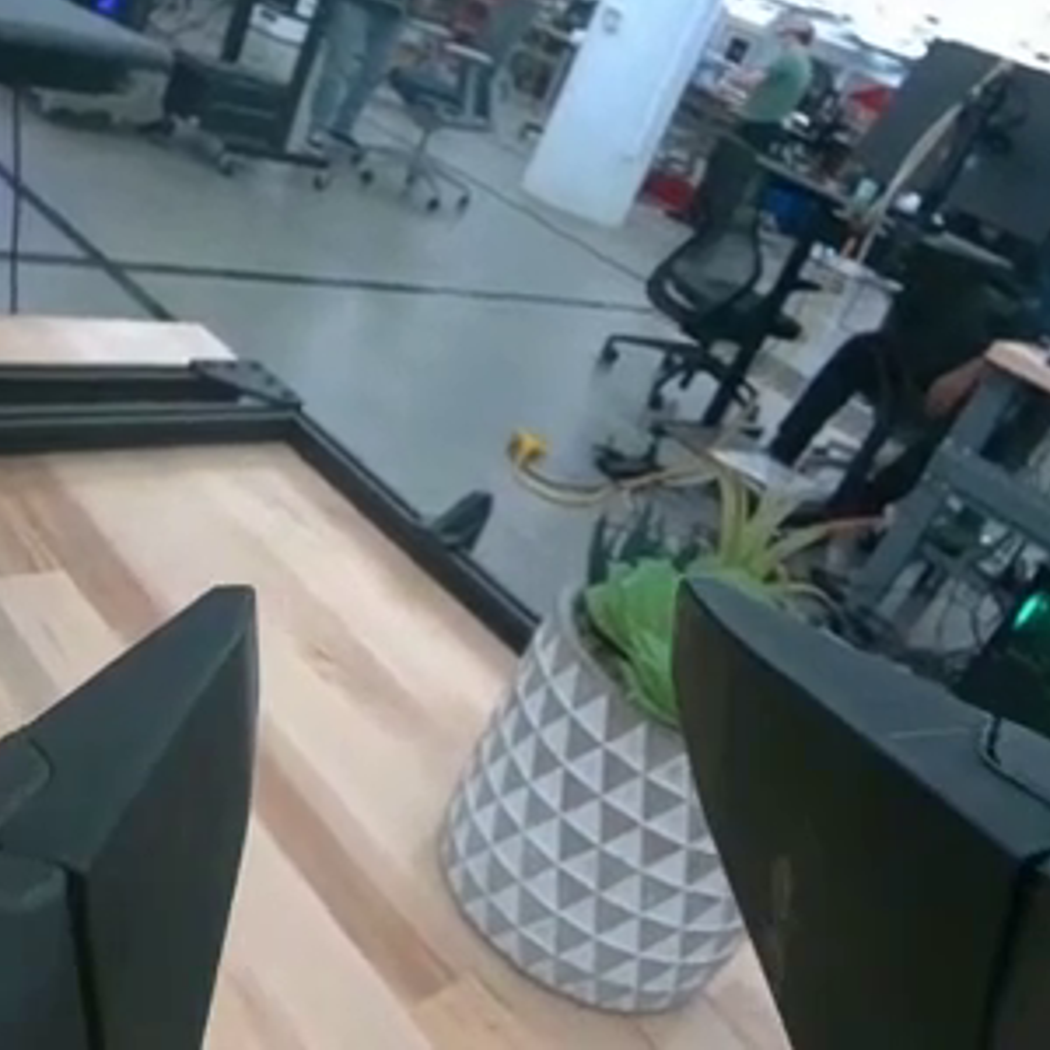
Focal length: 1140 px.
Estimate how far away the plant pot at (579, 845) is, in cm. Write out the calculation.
Real size ≈ 12.7 cm
Edges: (491, 725), (700, 988)
Apparent size = √((700 − 491)² + (988 − 725)²) = 336 px
Depth = focal length × real size / apparent size = 1140 × 12.7 / 336 = 43.1 cm
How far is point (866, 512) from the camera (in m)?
3.37
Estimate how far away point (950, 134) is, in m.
2.98
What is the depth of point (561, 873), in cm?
42.6
